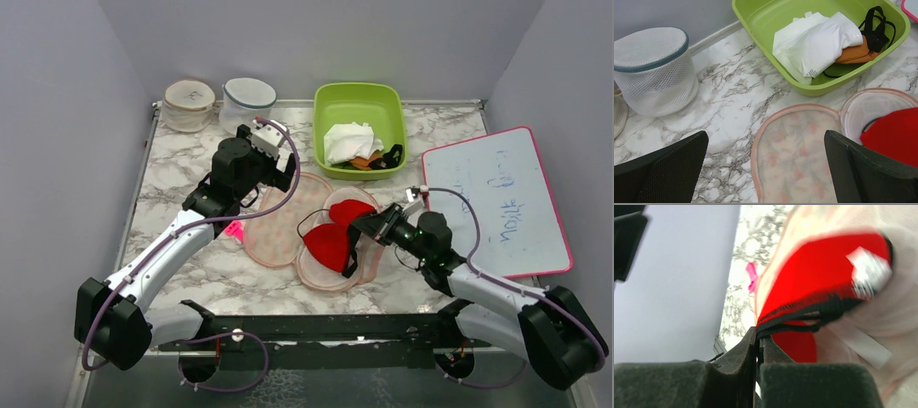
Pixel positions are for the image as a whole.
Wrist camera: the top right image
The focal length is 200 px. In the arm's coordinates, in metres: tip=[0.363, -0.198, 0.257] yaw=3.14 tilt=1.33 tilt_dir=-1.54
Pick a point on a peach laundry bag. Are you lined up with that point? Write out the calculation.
Peach laundry bag: at (794, 180)
Going straight down, the gripper lands at: (787, 177)
Gap right in the picture ≈ 0.012 m
Gap up in the picture ≈ -0.007 m
Picture right, in the arm's axes = (cos(yaw), sin(yaw)) = (cos(3.14), sin(3.14)) = (-1.000, 0.002)
Picture up, in the arm's axes = (-sin(yaw), cos(yaw)) = (-0.002, -1.000)
Move = gap right * picture right + gap up * picture up = 0.012 * (-1.000, 0.002) + (-0.007) * (-0.002, -1.000) = (-0.012, 0.007) m
Goal = tip + move = (0.363, -0.198) + (-0.012, 0.007) = (0.351, -0.191) m
Length of the move = sqrt((-0.012)^2 + 0.007^2) = 0.014 m
Lined up (within 0.02 m)? 0.014 < 0.02, so yes
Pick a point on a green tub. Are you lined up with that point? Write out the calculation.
Green tub: at (816, 88)
Going straight down, the gripper lands at: (787, 177)
Gap right in the picture ≈ 0.062 m
Gap up in the picture ≈ 0.134 m
Picture right, in the arm's axes = (cos(yaw), sin(yaw)) = (cos(3.14), sin(3.14)) = (-1.000, 0.002)
Picture up, in the arm's axes = (-sin(yaw), cos(yaw)) = (-0.002, -1.000)
Move = gap right * picture right + gap up * picture up = 0.062 * (-1.000, 0.002) + 0.134 * (-0.002, -1.000) = (-0.062, -0.134) m
Goal = tip + move = (0.363, -0.198) + (-0.062, -0.134) = (0.301, -0.332) m
Length of the move = sqrt((-0.062)^2 + (-0.134)^2) = 0.148 m
Lined up (within 0.02 m)? 0.148 >= 0.02, so no
